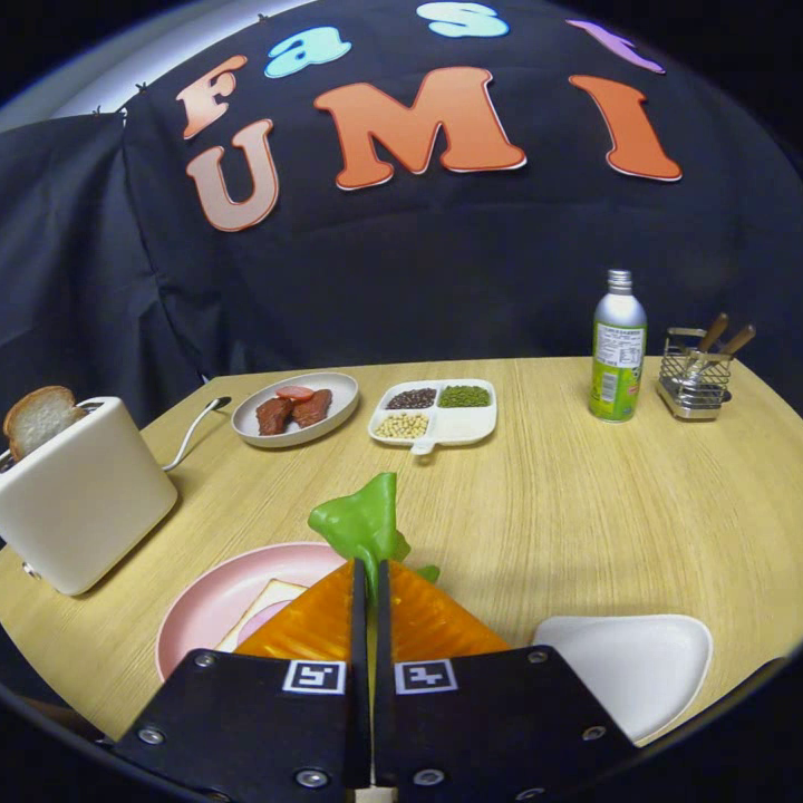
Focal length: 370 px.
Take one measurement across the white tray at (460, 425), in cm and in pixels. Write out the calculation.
Actual size ≈ 16.1 cm
Opposite edges: (371, 420), (497, 413)
Size in pixels = √((497 - 371)² + (420 - 413)²) = 126 px
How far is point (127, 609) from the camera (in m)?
0.245
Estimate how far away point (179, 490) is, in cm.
43.5
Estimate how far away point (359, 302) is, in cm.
76.7
